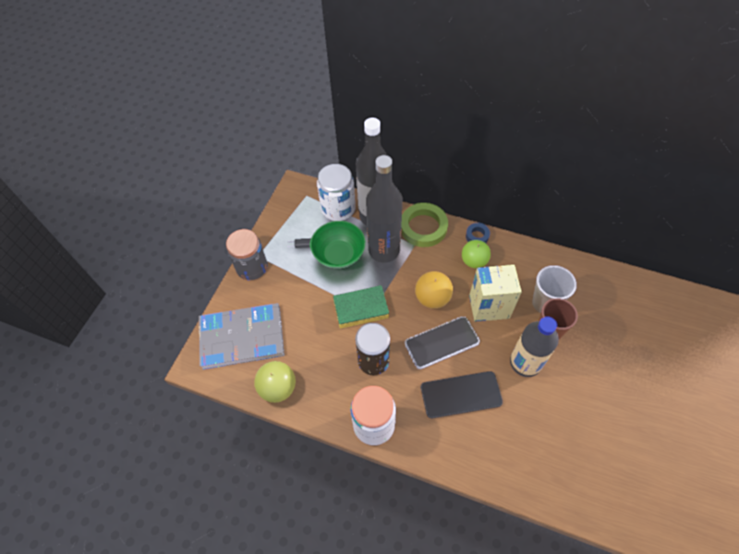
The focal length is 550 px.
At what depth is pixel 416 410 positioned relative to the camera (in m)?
1.10

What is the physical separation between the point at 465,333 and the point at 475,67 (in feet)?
2.18

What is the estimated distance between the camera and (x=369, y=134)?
1.10m

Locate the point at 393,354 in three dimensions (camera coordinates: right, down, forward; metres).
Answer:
(0.050, 0.163, 1.164)

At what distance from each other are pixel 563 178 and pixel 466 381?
74.2 cm

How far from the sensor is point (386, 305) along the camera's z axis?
1194mm

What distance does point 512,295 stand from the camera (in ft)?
3.63

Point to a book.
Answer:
[240, 336]

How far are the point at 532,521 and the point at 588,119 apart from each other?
0.94 metres

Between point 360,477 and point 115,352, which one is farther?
point 115,352

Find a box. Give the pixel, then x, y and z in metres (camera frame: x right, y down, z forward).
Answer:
(494, 293), at (0.249, 0.032, 1.095)

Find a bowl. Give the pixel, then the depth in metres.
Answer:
(337,244), 1.304 metres

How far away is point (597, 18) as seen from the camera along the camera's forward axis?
1150mm

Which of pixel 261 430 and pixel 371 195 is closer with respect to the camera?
pixel 371 195

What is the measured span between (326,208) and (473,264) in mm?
368

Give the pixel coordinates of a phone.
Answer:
(461, 394)

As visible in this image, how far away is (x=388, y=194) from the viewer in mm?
1093

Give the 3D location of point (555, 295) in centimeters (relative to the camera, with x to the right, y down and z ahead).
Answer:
(41.0, 4.0, 121.1)

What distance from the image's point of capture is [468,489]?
1.02 m

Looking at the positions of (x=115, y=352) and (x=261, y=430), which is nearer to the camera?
(x=261, y=430)

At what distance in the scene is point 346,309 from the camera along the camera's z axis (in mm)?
1191
